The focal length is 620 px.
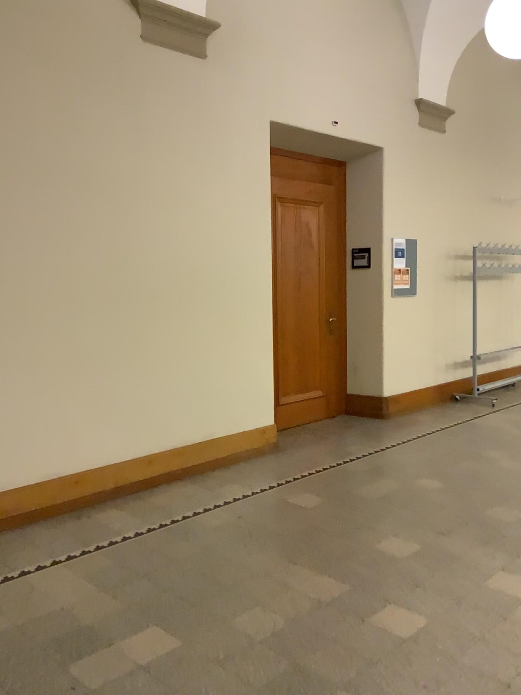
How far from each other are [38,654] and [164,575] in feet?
2.35

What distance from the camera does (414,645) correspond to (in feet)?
7.67

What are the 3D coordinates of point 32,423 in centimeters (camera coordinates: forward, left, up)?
(373, 136, -45)

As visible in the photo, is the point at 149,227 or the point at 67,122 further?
the point at 149,227

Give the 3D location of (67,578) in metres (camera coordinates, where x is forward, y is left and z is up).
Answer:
(2.93, 0.90, -1.08)

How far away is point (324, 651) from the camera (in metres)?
2.32

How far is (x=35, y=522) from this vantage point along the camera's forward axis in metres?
3.63

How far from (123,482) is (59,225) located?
1.72 metres

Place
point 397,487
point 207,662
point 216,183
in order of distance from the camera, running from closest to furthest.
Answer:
1. point 207,662
2. point 397,487
3. point 216,183

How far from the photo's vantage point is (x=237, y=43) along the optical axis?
4702mm

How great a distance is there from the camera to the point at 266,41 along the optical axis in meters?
4.88

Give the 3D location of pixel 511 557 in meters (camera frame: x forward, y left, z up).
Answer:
(3.03, -1.22, -1.02)

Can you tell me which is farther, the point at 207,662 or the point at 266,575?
the point at 266,575

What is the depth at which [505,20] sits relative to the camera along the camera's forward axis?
4.17 m

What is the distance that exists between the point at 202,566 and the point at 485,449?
2.81 meters

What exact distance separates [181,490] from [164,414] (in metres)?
0.57

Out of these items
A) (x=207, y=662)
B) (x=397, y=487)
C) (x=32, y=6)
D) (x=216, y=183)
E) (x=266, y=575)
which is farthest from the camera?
(x=216, y=183)

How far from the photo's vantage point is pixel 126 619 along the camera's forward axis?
2.57m

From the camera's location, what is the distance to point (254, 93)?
481 cm

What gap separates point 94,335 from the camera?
3985 millimetres

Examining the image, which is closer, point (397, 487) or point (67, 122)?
point (67, 122)

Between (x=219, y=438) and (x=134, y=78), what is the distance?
104 inches

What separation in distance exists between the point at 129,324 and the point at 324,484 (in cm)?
170
